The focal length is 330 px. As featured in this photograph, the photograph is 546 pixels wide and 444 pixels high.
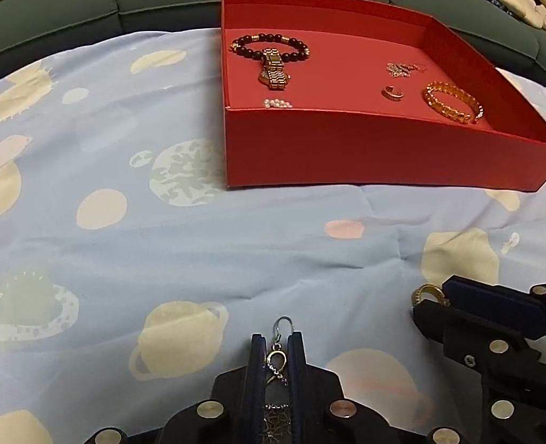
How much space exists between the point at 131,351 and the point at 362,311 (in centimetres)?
9.9

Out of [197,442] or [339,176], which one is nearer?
[197,442]

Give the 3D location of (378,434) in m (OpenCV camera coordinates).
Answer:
(0.024, 0.048, 0.062)

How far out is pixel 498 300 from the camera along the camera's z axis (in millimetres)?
113

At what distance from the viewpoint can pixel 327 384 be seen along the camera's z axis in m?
0.086

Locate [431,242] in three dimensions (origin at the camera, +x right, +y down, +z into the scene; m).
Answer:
(0.081, 0.009, 0.156)

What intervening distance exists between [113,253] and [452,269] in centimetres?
16.8

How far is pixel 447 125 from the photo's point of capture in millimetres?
148

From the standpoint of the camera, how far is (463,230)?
0.549 feet

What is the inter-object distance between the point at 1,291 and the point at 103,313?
65 mm

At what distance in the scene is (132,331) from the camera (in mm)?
123

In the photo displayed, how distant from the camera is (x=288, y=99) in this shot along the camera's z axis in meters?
0.228

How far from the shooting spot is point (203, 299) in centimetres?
13.5

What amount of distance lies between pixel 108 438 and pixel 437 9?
110.4 centimetres

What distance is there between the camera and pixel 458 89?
0.267 meters

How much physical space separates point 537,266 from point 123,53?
0.381 metres

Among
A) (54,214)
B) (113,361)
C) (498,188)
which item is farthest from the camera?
(498,188)

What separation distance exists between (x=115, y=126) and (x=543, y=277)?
294 millimetres

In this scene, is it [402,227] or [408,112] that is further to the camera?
[408,112]

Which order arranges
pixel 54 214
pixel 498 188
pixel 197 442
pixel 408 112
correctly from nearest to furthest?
1. pixel 197 442
2. pixel 54 214
3. pixel 498 188
4. pixel 408 112

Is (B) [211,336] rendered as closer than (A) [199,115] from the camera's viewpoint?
Yes

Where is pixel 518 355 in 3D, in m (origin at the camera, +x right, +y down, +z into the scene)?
(0.081, 0.041, 0.080)

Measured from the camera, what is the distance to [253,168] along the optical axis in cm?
16.2
